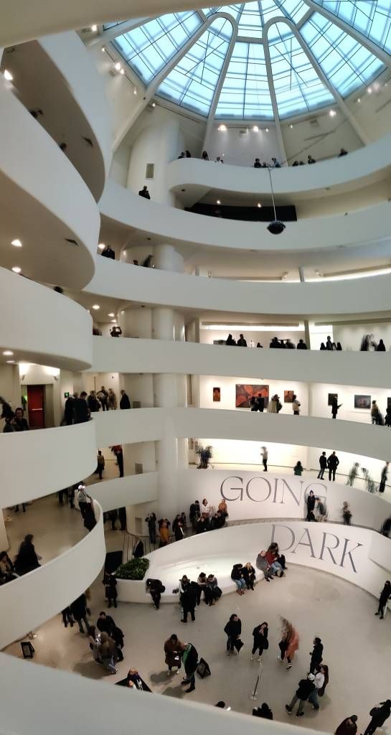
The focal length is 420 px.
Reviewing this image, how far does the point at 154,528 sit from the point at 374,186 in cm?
2017

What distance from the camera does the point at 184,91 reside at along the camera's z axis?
22.8 metres

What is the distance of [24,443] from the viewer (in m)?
7.39

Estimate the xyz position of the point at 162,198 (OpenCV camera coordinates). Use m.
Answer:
(-1.72, -8.80, 22.12)

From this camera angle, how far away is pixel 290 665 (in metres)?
11.3

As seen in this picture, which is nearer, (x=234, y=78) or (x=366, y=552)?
(x=366, y=552)

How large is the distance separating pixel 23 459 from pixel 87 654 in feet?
24.3

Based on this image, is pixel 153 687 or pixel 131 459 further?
pixel 131 459

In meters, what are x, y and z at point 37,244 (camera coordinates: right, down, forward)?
(-3.46, -2.70, 9.30)

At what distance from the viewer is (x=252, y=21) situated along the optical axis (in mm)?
20891

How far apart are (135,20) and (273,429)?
58.4 ft

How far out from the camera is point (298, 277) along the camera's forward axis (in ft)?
81.0

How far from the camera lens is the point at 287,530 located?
18.1 m

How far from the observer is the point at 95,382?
27422 millimetres

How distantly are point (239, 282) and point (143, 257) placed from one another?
4.95 m

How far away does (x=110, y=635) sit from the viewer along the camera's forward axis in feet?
37.9

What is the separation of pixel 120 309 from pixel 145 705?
1981 cm

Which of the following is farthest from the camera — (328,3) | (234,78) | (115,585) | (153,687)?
(234,78)

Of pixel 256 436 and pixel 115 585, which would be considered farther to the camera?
pixel 256 436

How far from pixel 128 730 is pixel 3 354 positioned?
33.8 ft

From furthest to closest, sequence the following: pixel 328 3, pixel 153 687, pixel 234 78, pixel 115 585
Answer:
pixel 234 78 → pixel 328 3 → pixel 115 585 → pixel 153 687

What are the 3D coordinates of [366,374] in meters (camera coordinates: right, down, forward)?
(7.02, 0.28, 17.47)

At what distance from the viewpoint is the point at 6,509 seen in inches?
516
